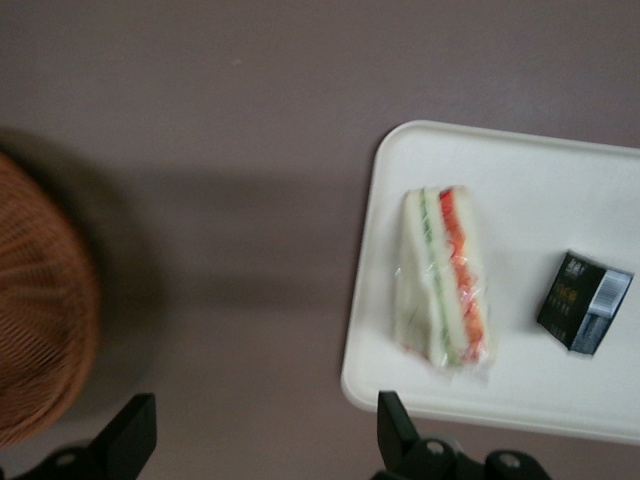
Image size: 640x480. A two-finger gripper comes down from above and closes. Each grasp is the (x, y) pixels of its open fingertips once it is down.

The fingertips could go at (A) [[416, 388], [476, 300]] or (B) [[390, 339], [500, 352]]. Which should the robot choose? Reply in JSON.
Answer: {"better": "B", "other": "slips"}

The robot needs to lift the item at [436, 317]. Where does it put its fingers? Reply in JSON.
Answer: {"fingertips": [[391, 280], [504, 276]]}

